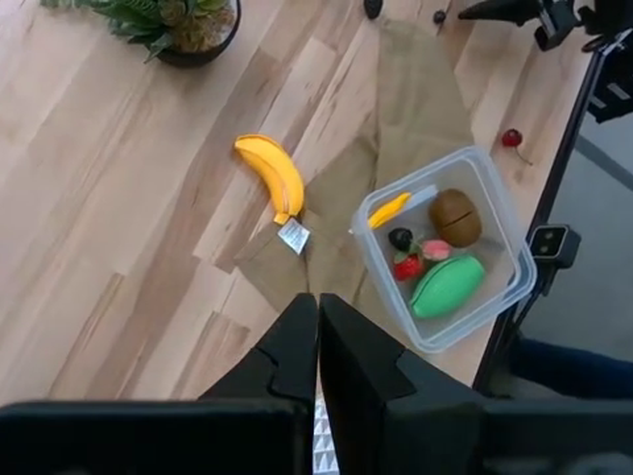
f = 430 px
If you measured from the camera, would point (361, 286) or point (129, 348) be closer?
Point (129, 348)

Identify whichever of point (455, 230) and point (152, 156) lies farther from the camera.
Point (455, 230)

How far is point (220, 162) located from point (361, 286)?
20.2 centimetres

Compute the depth of point (145, 123) in camera coordinates.
41.2 centimetres

How far is point (220, 162) from where the picture was taken?
43.6 centimetres

From the camera, how far is point (160, 181)?
41.2 centimetres

